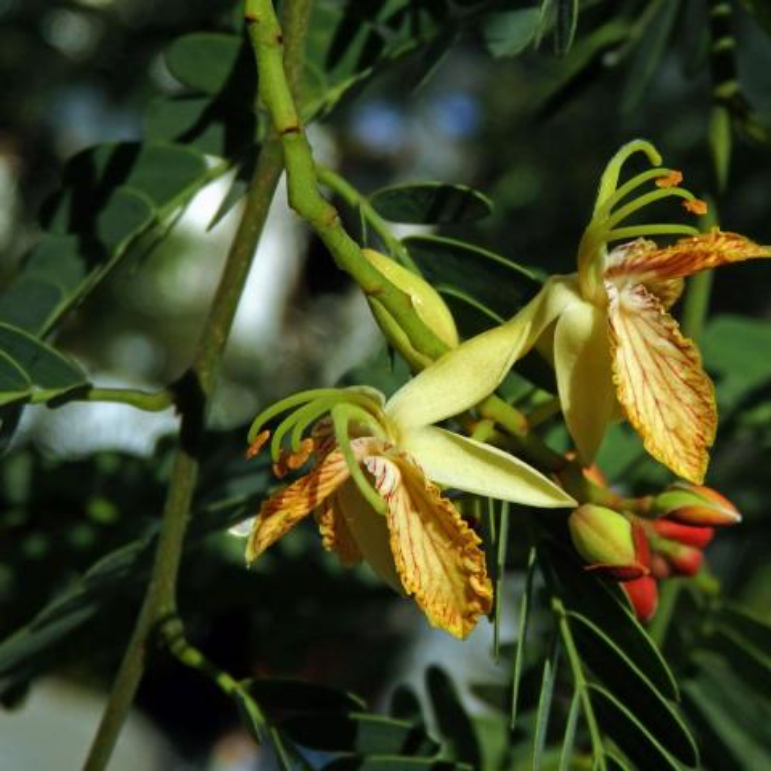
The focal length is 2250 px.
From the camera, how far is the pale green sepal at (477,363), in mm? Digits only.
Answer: 180
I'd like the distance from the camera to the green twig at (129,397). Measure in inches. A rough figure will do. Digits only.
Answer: 8
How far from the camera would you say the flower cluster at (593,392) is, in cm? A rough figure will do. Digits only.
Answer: 18
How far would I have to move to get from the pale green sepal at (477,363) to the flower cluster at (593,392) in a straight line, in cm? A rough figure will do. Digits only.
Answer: 1
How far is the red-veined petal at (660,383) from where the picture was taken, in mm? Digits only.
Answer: 178
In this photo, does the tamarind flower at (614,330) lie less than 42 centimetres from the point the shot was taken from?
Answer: Yes.
